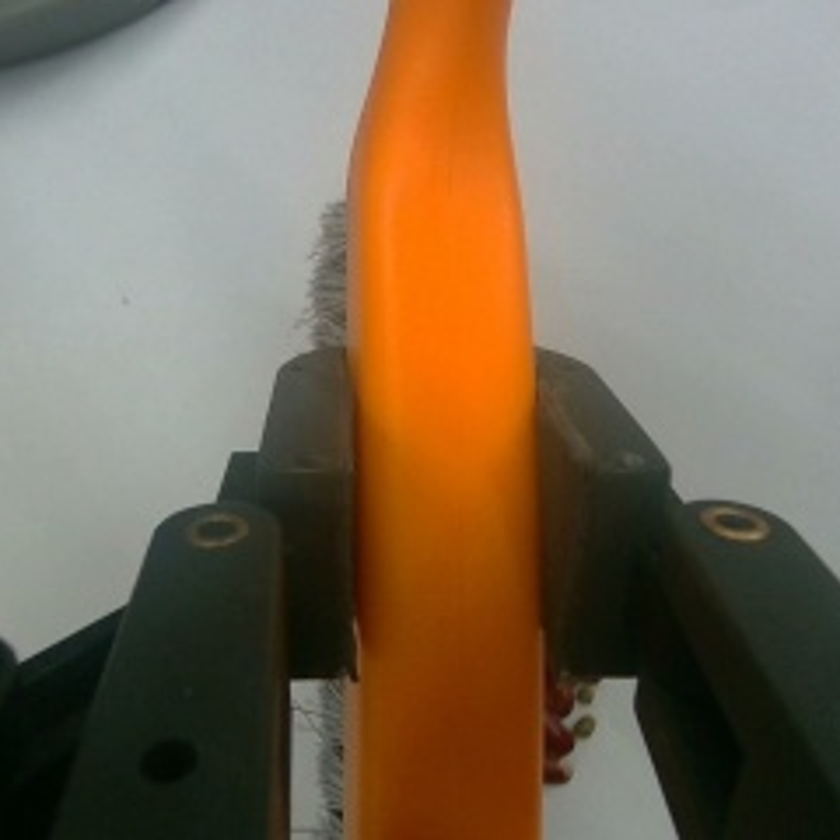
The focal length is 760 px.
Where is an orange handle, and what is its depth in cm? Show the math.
Location: (442, 701)
Edge pixels: (358, 419), (533, 419)
Apparent size = 533 − 358 = 175 px
Real size ≈ 2.0 cm
Distance = focal length × real size / apparent size = 760 × 2.0 / 175 = 8.7 cm
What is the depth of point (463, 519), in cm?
8.6
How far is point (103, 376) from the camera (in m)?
0.236
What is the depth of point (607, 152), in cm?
24.3
